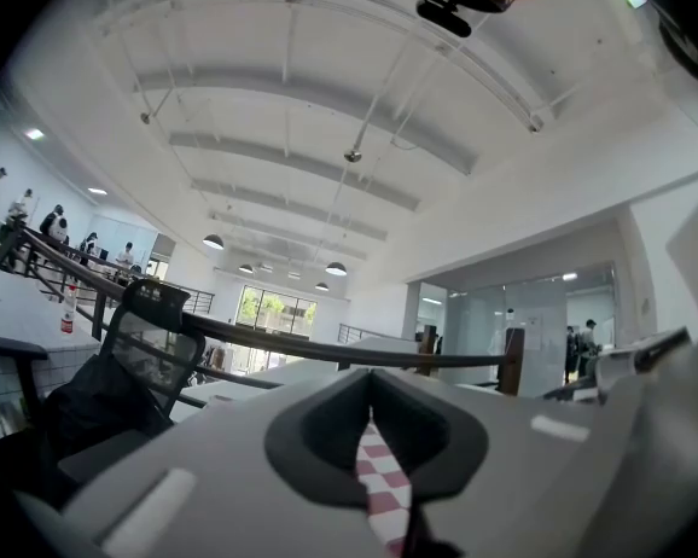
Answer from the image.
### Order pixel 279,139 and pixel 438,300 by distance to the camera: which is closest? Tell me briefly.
Pixel 279,139, I think.

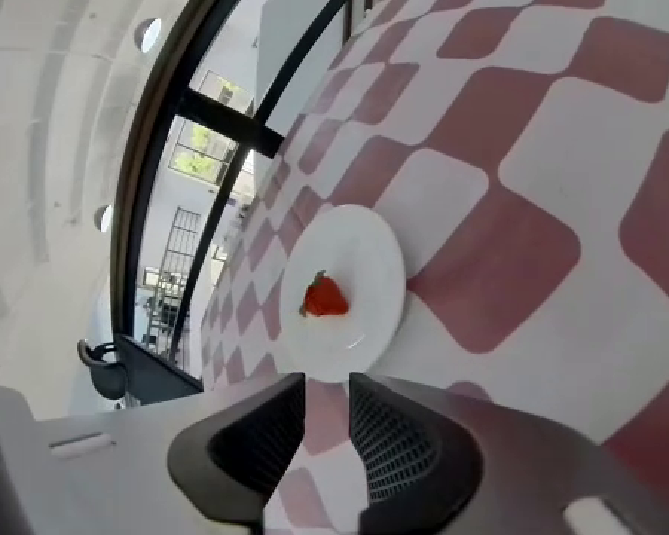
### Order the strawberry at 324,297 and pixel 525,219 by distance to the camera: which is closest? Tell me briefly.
Pixel 525,219, I think.

